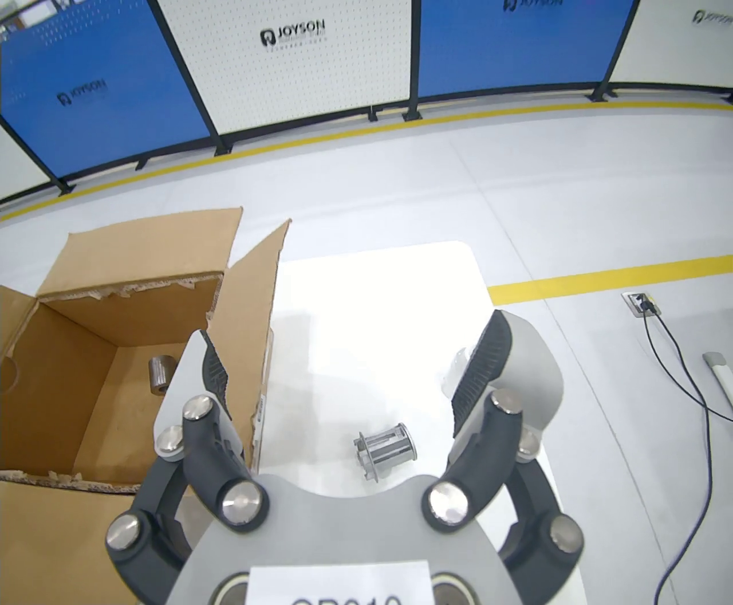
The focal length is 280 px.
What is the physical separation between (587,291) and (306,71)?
2.144 meters

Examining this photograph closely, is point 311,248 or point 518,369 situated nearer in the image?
point 518,369

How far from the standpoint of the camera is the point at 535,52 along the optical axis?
1806 mm

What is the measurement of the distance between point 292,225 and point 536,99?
2263 millimetres

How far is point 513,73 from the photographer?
6.300 ft

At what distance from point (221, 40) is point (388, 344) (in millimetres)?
2298

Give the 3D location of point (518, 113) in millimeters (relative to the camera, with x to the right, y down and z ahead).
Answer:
(1244, -1459, 1993)

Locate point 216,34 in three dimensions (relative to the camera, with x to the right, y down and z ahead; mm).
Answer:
(-871, -1695, 1590)

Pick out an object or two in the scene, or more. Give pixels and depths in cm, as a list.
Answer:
- open cardboard box [86, 344]: 43.2 cm
- small dark metal cylinder [160, 374]: 41.0 cm
- white table [371, 298]: 47.4 cm

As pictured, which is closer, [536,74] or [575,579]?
[575,579]

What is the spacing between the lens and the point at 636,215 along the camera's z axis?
4.339 feet

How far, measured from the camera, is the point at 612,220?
4.317 ft

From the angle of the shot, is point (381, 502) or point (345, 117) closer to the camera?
point (381, 502)

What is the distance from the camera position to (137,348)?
1.560 ft

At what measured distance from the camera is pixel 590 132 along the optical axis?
70.39 inches

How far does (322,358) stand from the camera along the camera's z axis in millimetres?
427

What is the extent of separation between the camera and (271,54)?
171.5 centimetres

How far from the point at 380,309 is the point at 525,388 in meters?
0.382
